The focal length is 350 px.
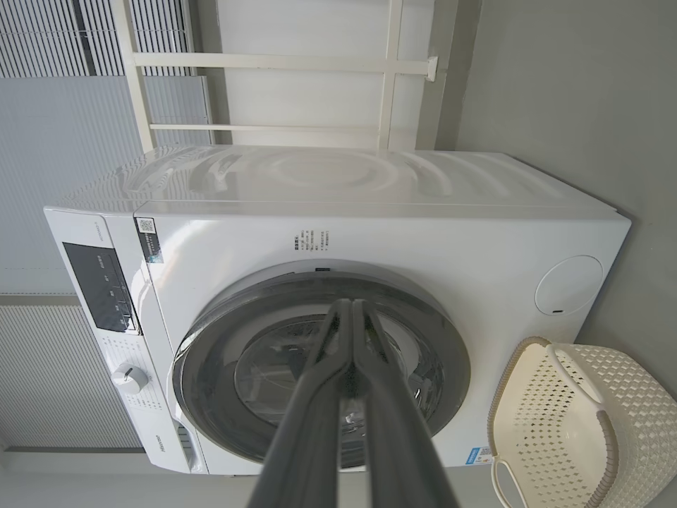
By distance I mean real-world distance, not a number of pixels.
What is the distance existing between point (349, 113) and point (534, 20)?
58.7 centimetres

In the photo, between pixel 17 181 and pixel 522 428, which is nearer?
pixel 522 428

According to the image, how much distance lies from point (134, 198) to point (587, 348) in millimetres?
649

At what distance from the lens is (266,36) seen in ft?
3.430

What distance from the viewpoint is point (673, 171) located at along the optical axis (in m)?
0.414

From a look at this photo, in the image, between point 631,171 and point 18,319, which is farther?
point 18,319

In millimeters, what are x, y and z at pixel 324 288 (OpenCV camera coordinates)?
(-17, 44, 434)

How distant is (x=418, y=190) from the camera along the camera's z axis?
0.529 metres

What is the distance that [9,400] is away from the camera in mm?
1692

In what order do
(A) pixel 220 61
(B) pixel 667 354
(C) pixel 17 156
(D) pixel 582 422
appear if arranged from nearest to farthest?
(B) pixel 667 354 → (D) pixel 582 422 → (A) pixel 220 61 → (C) pixel 17 156

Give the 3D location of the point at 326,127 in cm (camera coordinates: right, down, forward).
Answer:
(-3.9, -42.8, 116.9)

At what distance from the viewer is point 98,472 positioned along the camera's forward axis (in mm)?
1845

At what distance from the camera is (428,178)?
582 mm

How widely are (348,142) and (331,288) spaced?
0.872 metres

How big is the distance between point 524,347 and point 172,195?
1.880 feet

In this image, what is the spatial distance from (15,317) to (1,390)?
542 millimetres

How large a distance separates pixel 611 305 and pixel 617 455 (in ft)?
0.841

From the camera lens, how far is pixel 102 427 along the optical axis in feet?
5.939

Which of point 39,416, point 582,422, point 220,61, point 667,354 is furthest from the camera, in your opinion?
point 39,416

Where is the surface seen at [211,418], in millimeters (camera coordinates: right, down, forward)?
(-206, 268, 560)

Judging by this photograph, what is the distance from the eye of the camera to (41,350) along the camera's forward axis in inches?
60.78

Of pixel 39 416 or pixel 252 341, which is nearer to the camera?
pixel 252 341

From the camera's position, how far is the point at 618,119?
0.496 meters
